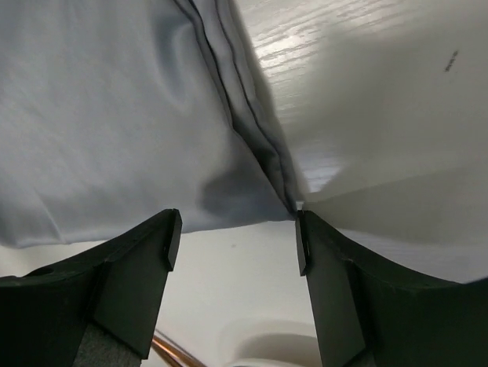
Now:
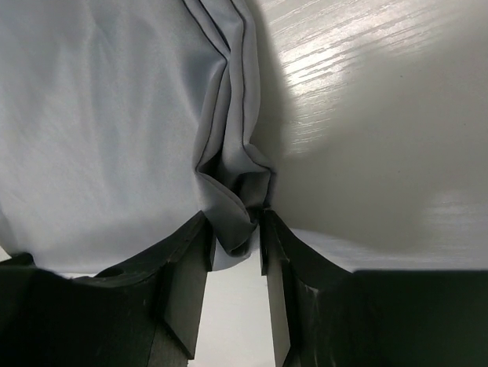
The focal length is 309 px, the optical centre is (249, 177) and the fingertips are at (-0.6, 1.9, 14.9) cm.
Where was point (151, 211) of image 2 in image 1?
[126, 177]
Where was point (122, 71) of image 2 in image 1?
[92, 30]
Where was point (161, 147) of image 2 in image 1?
[135, 113]
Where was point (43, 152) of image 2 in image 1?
[9, 118]
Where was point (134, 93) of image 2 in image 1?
[106, 55]
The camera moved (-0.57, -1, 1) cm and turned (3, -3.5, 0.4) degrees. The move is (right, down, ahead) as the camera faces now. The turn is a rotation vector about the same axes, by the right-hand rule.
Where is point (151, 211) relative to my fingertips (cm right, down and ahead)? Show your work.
Same point in image 1: (126, 177)
Lens distortion: small
Without the rotation = (126, 177) rotated by (-3, 3.5, -0.4) degrees = (147, 194)
Shift in y = 194 - 211 = -17 px
Pixels from centre = 194 - 177 = 17 px
Depth = (focal length * move down - pixels from centre * move ahead) / shift = (309 * (-1) - 17 * 1) / (-17) = (-309 - 17) / (-17) = -326 / (-17) = 19.2 cm
Right of the camera = (x - centre x) * depth / focal length = (151 - 249) * 19.2 / 309 = -6.1 cm
Down from the camera = (y - centre y) * depth / focal length = (211 - 177) * 19.2 / 309 = 2.1 cm
Offset = (right, down, depth) - fingertips = (-6.1, 2.1, 19.2) - (-0.6, 1.9, 14.9) = (-5.5, 0.2, 4.3) cm
Would the fingertips close on that exact spot? no
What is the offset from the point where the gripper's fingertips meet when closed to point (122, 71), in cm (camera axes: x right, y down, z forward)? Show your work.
Same point in image 1: (92, 30)
Lens distortion: too large to triangulate
Estimated depth ≈ 15.7 cm
Right of the camera = (x - centre x) * depth / focal length = (122 - 249) * 15.7 / 309 = -6.5 cm
Down from the camera = (y - centre y) * depth / focal length = (71 - 177) * 15.7 / 309 = -5.4 cm
Offset = (right, down, depth) - fingertips = (-6.5, -5.4, 15.7) - (-0.6, 1.9, 14.9) = (-5.9, -7.3, 0.8) cm
Would the fingertips close on that exact spot? no
